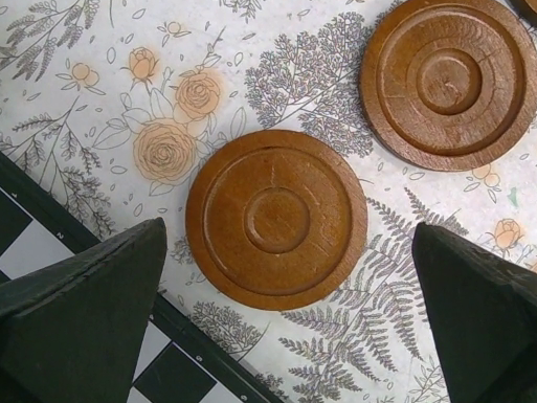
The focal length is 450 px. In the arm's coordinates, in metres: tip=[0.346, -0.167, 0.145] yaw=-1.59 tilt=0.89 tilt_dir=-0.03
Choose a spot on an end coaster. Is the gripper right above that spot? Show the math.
End coaster: at (275, 208)
Where the gripper would land: (289, 213)
Offset right in the image ~ -0.009 m
Offset up in the image ~ 0.003 m
Image right, in the arm's axes = (cos(yaw), sin(yaw)) = (cos(-1.59), sin(-1.59)) = (-0.019, -1.000)
Image up, in the arm's axes = (-sin(yaw), cos(yaw)) = (1.000, -0.019)
Move = offset right * image right + offset up * image up = -0.009 * (-0.019, -1.000) + 0.003 * (1.000, -0.019) = (0.003, 0.009) m
Target = tip + move = (0.346, -0.167) + (0.003, 0.009) = (0.349, -0.158) m
Length of the move = sqrt(0.003**2 + 0.009**2) = 0.009 m
Lined up (within 0.02 m)? 0.009 < 0.02, so yes
